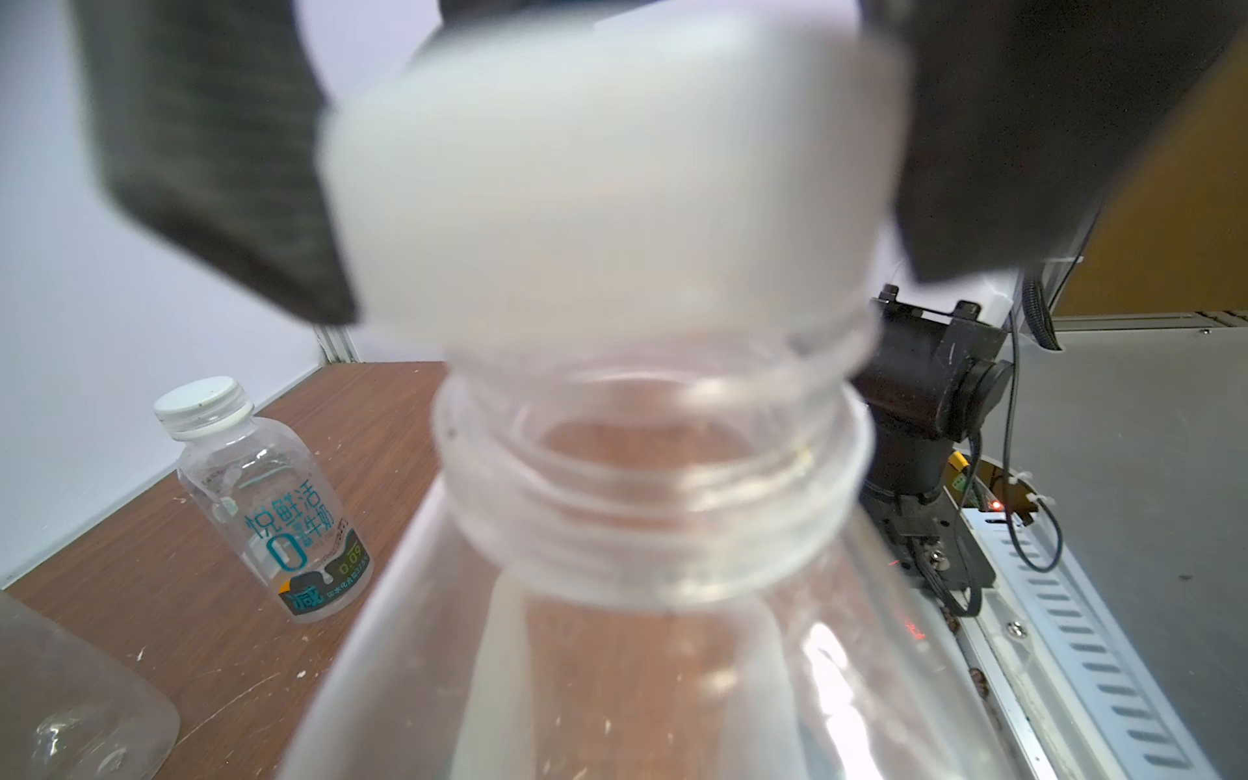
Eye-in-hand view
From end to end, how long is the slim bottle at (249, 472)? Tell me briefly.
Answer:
My estimate is 6.5 in.
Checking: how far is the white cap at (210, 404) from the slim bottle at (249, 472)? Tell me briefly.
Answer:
Looks like 1.6 in.
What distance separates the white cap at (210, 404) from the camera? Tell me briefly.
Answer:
I'd say 9.2 in.
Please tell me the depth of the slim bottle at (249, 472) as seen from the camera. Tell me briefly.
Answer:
About 10.0 in from the camera.
